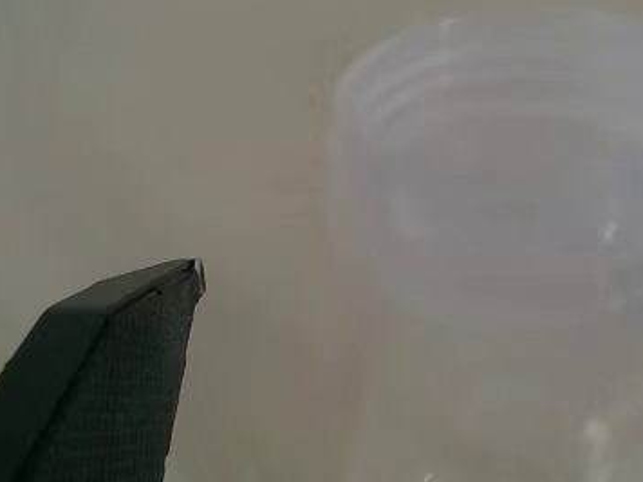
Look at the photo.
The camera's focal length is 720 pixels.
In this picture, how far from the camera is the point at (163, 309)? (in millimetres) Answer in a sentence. The point at (163, 309) sits 92 mm from the camera.
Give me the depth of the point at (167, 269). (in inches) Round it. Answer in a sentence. In this image, the depth of the point at (167, 269) is roughly 4 in.
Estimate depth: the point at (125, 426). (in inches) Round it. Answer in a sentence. Seen from the camera, the point at (125, 426) lies at a depth of 3 in.
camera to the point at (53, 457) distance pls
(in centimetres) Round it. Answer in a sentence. From the viewpoint of this photo, the point at (53, 457) is 6 cm away.
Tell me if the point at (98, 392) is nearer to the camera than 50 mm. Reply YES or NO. NO.
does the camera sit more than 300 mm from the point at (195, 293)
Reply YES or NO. NO.
